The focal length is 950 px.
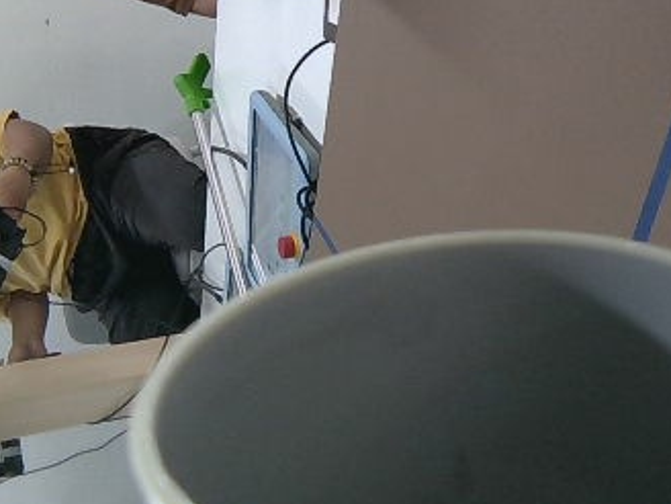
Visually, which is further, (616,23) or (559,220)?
(559,220)

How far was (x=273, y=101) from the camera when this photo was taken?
1.247 metres

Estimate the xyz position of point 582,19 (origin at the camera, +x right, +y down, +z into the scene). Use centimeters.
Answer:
(13.1, -12.4, 48.8)

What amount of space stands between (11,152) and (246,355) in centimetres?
200.8

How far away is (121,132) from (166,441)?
207.4 centimetres

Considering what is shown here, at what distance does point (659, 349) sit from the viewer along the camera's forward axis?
13.8 centimetres

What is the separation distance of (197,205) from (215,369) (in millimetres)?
1728

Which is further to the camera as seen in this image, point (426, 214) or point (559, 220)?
point (426, 214)

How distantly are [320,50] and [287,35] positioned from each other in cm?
11.6

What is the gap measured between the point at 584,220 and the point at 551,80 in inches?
3.20

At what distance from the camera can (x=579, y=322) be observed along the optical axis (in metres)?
0.146

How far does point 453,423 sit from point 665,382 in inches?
1.38

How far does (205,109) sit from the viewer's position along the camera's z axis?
1581 mm

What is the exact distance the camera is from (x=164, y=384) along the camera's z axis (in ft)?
0.421

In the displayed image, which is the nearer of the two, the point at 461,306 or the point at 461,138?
the point at 461,306

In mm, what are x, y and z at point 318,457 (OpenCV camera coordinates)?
(-2, 32, 151)

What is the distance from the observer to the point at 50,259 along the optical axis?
207.8 centimetres

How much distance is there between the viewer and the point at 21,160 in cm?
202.3

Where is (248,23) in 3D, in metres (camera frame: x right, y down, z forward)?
(-0.125, -0.329, 1.358)

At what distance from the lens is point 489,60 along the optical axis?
1.900 ft

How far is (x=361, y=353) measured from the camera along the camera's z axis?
0.496ft

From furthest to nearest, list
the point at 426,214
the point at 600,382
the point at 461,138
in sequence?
the point at 426,214
the point at 461,138
the point at 600,382

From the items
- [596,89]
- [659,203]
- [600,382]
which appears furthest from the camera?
[596,89]
